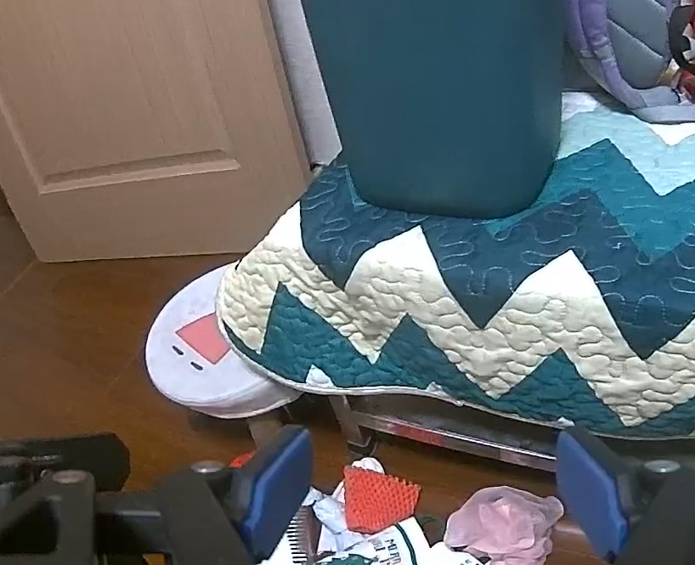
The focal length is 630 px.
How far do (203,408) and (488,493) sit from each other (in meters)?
0.376

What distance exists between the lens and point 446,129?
20.71 inches

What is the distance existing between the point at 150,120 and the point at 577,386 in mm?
915

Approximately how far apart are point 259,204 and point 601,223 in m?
0.774

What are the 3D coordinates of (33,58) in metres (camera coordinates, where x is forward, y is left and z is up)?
(1.079, 0.628, 0.429)

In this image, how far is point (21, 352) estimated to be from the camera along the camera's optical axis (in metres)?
1.244

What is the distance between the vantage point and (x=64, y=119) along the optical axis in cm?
116.8

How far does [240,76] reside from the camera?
102.3 cm

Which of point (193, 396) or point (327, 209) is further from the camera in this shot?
point (193, 396)

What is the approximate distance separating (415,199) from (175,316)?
18.61 inches

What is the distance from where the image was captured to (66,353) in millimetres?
1205

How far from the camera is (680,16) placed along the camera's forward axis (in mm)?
606

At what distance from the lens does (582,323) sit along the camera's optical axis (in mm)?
498

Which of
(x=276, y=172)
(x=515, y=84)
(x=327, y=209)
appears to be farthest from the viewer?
(x=276, y=172)

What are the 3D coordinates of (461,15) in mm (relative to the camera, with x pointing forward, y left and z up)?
(447, -82, 203)

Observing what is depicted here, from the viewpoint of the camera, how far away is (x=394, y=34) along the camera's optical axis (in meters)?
0.478

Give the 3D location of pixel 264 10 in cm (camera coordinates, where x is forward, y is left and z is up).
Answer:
(94.7, 14.3, 43.1)

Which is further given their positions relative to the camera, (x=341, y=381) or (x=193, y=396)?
(x=193, y=396)

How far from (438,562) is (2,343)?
108.9 cm

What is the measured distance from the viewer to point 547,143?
0.564 meters

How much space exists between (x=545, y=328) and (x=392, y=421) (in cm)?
30.7

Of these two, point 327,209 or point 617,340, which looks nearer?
point 617,340

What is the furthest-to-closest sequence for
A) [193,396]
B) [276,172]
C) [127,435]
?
[276,172]
[127,435]
[193,396]
